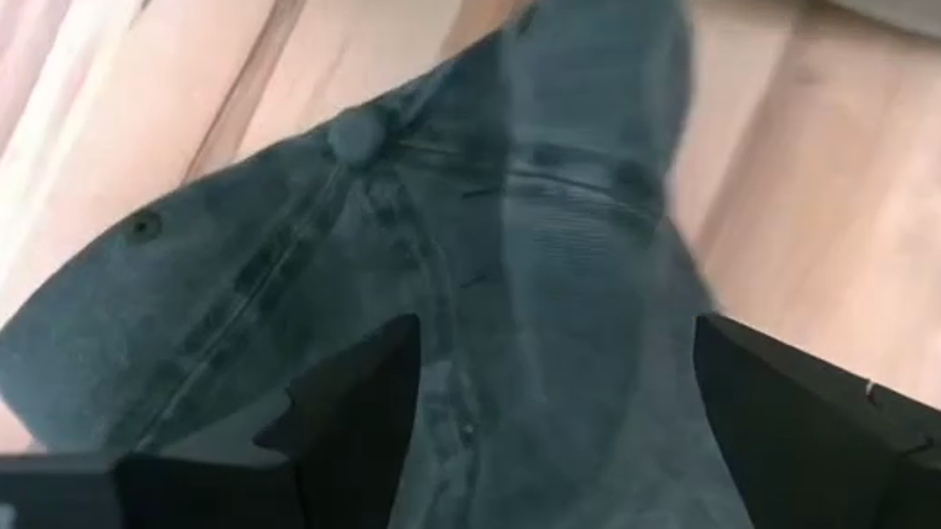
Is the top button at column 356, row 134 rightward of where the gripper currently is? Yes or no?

No.

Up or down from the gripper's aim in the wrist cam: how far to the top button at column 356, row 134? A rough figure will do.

About 3 cm up.

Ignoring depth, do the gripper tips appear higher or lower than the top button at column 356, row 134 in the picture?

The gripper tips are lower in the picture.

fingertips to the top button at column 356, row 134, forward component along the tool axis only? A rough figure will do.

About 7 cm, forward only.

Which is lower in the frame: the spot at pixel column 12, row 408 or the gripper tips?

In the frame, the spot at pixel column 12, row 408 appears lower than the gripper tips.

